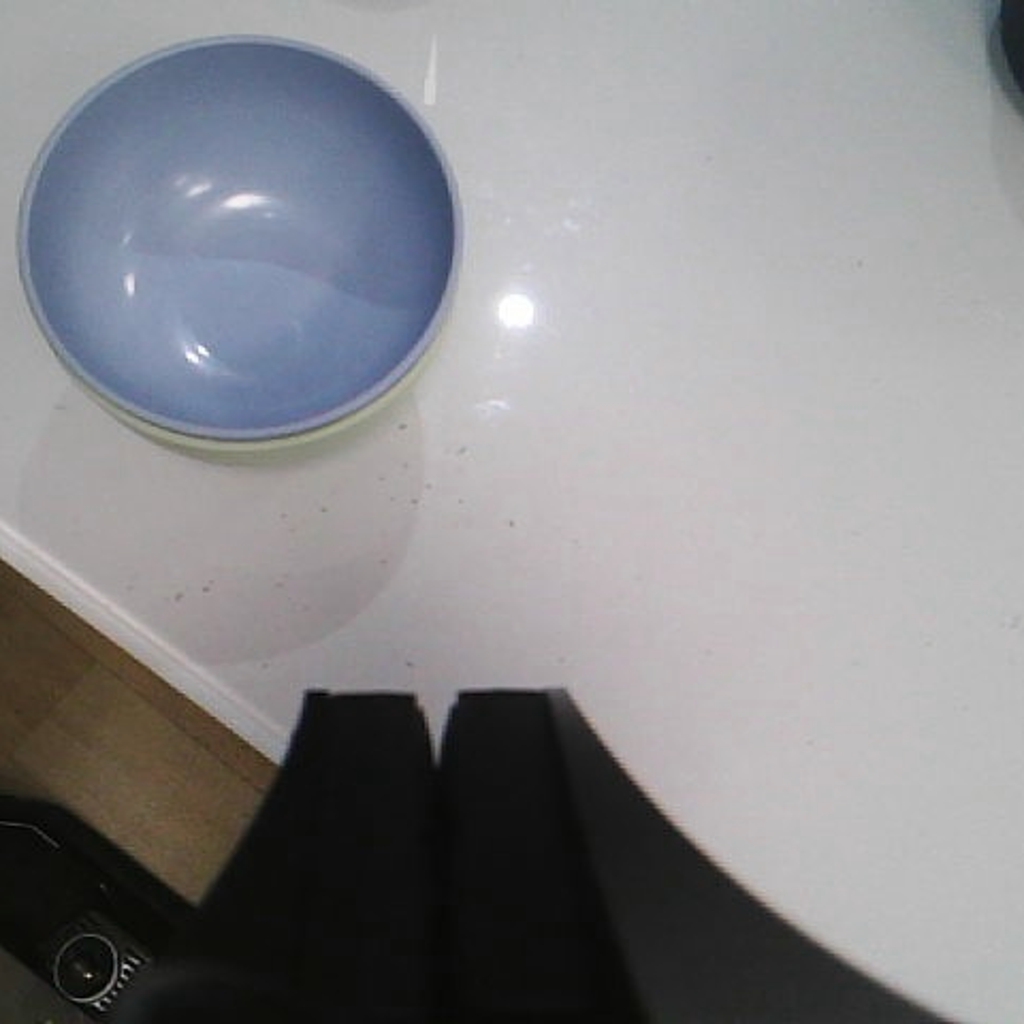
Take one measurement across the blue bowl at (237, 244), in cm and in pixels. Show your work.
True span ≈ 13.2 cm
Edge pixels: (20, 242), (457, 242)
Span in the image = 457 - 20 = 437 px
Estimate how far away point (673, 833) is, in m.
0.089
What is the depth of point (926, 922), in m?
0.322
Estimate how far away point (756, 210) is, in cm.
42.3
